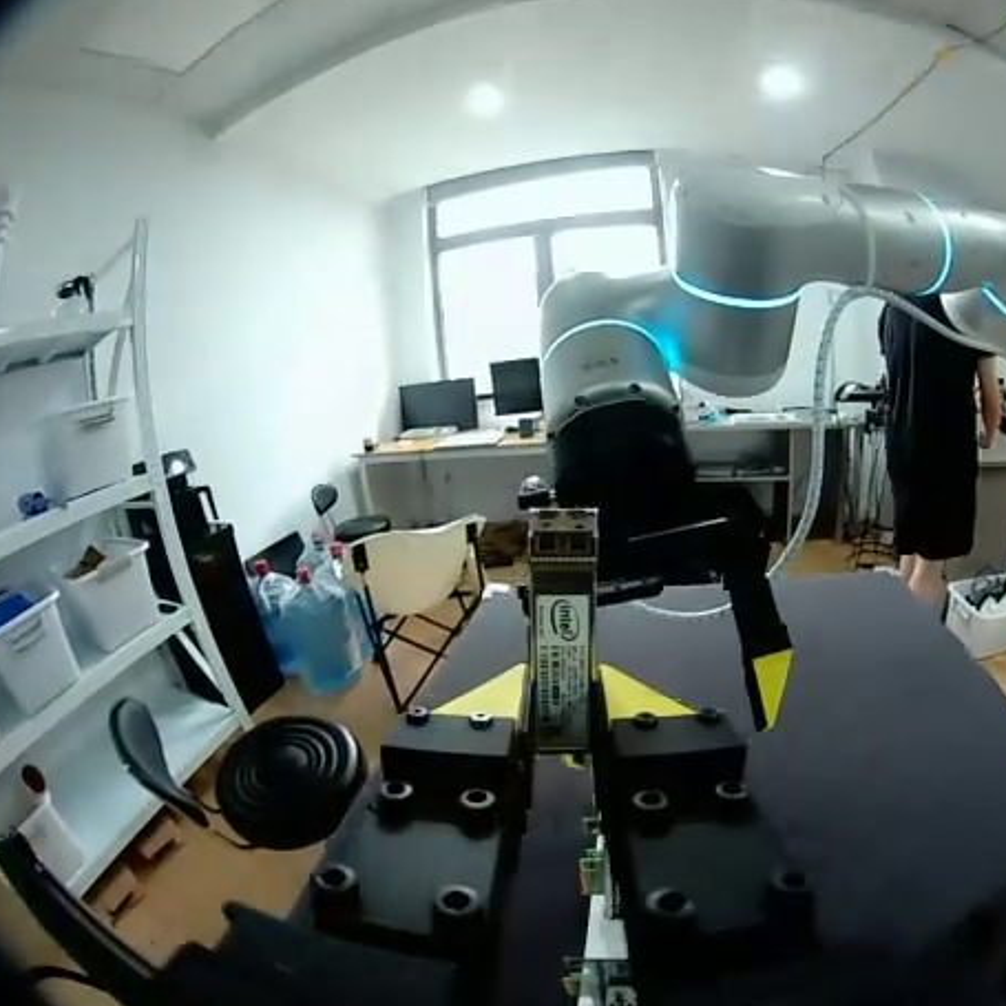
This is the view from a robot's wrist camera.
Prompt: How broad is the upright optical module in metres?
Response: 0.016m

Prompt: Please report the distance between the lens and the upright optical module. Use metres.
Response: 0.109m

